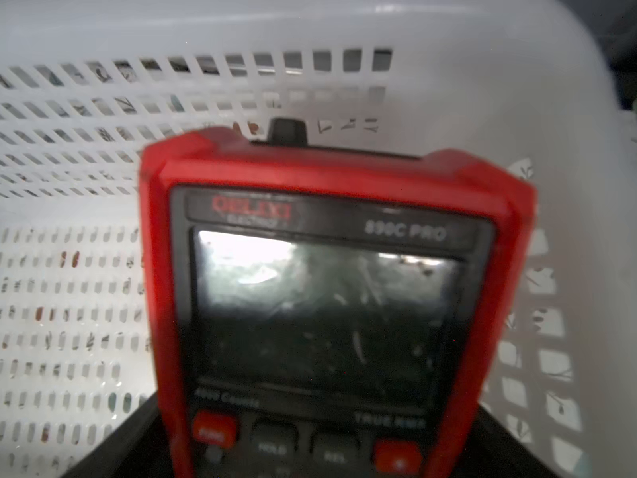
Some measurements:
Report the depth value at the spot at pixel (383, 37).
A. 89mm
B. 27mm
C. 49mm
A.

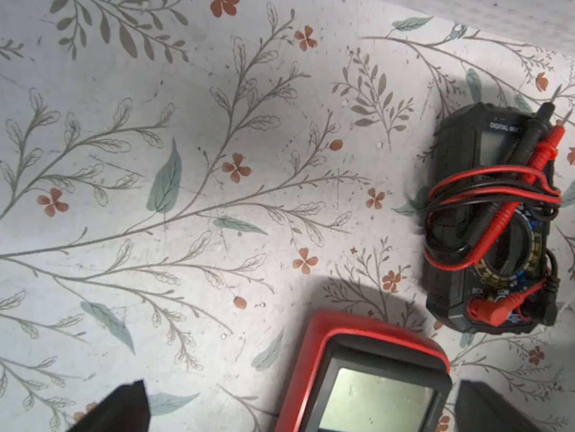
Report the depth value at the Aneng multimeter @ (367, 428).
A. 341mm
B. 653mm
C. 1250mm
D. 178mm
D.

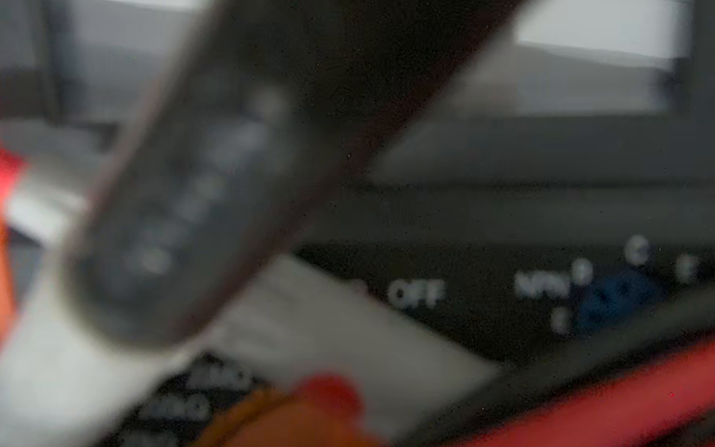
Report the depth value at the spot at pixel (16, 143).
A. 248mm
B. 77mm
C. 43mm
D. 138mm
B.

